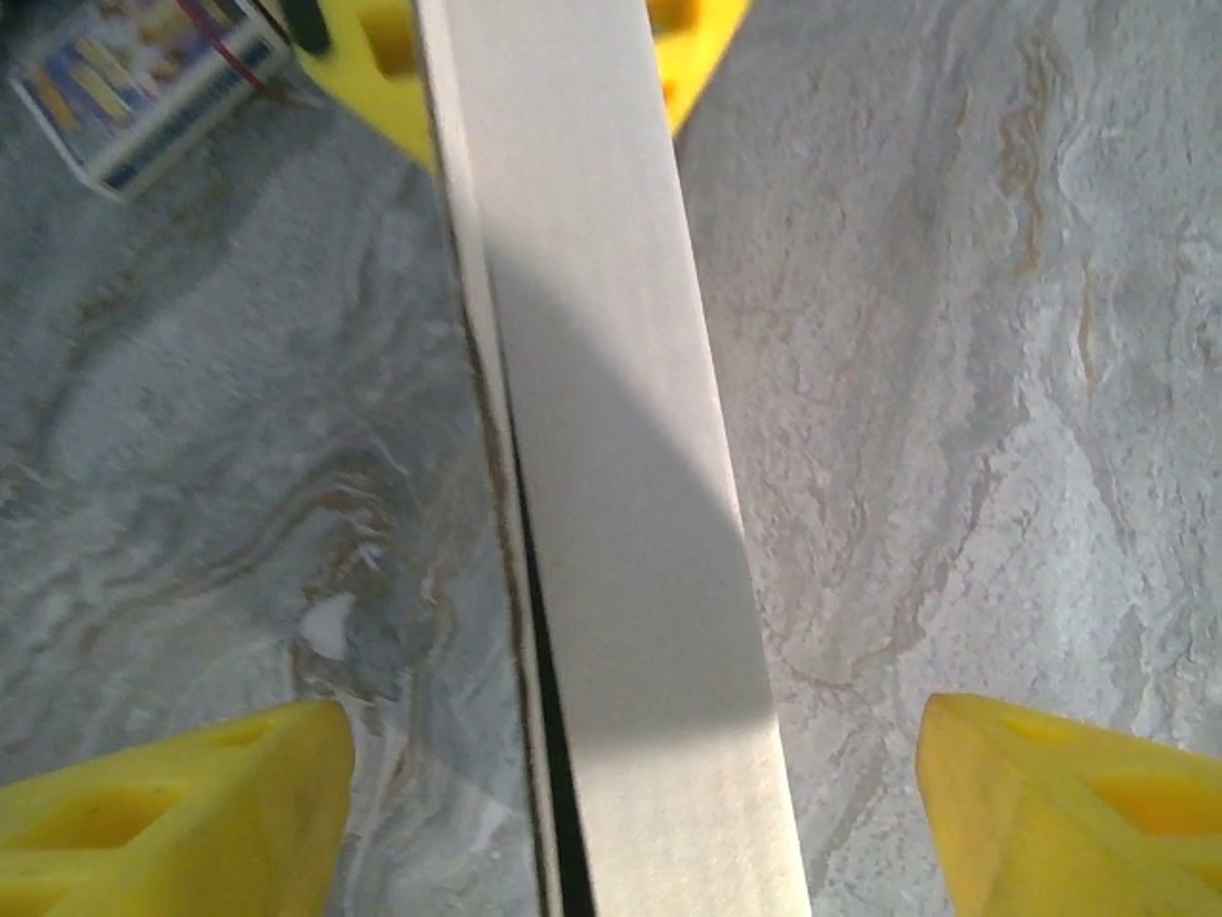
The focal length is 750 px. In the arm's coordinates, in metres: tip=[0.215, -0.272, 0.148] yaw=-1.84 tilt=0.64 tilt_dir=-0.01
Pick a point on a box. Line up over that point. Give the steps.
Box: pixel (128, 81)
Where the gripper would land: (630, 741)
Offset right in the image: about -0.205 m
Offset up in the image: about 0.201 m
Image right, in the arm's axes = (cos(yaw), sin(yaw)) = (cos(-1.84), sin(-1.84)) = (-0.266, -0.964)
Image up, in the arm's axes = (-sin(yaw), cos(yaw)) = (0.964, -0.266)
Move = offset right * image right + offset up * image up = -0.205 * (-0.266, -0.964) + 0.201 * (0.964, -0.266) = (0.248, 0.144) m
Target = tip + move = (0.215, -0.272) + (0.248, 0.144) = (0.463, -0.128) m
Distance to move = sqrt(0.248^2 + 0.144^2) = 0.287 m
Lined up to begin with (within 0.02 m)? 0.287 >= 0.02, so no
